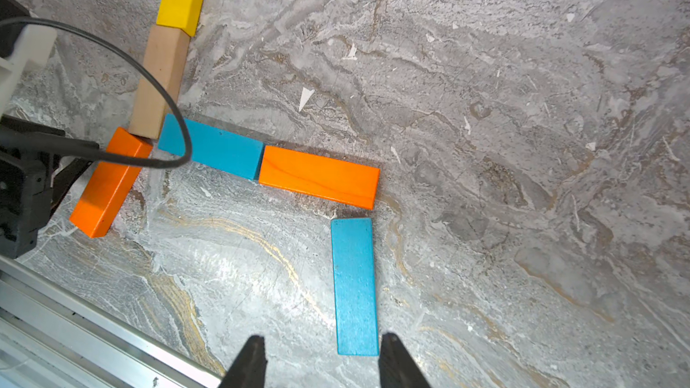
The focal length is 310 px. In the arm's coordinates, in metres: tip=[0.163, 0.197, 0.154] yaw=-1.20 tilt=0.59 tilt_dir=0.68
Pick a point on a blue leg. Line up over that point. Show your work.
Blue leg: at (354, 286)
Spot straight below the gripper: (364, 270)
Gap right in the picture ≈ -0.008 m
Gap up in the picture ≈ -0.011 m
Picture right, in the arm's axes = (cos(yaw), sin(yaw)) = (cos(-1.20), sin(-1.20)) = (0.362, -0.932)
Picture up, in the arm's axes = (-sin(yaw), cos(yaw)) = (0.932, 0.362)
Move = gap right · picture right + gap up · picture up = -0.008 · (0.362, -0.932) + (-0.011) · (0.932, 0.362) = (-0.013, 0.003) m
New position = tip + move = (0.163, 0.197) + (-0.013, 0.003) = (0.150, 0.200) m
Length of the move = √((-0.013)² + 0.003²) = 0.013 m
Already lined up (within 0.02 m)? 0.013 < 0.02, so yes
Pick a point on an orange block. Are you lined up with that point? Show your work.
Orange block: at (109, 184)
Spot straight below the gripper: (364, 270)
Gap right in the picture ≈ -0.217 m
Gap up in the picture ≈ 0.060 m
Picture right, in the arm's axes = (cos(yaw), sin(yaw)) = (cos(-1.20), sin(-1.20)) = (0.362, -0.932)
Picture up, in the arm's axes = (-sin(yaw), cos(yaw)) = (0.932, 0.362)
Move = gap right · picture right + gap up · picture up = -0.217 · (0.362, -0.932) + 0.060 · (0.932, 0.362) = (-0.023, 0.224) m
New position = tip + move = (0.163, 0.197) + (-0.023, 0.224) = (0.140, 0.421) m
Length of the move = √((-0.023)² + 0.224²) = 0.225 m
Lined up (within 0.02 m)? 0.225 ≥ 0.02, so no
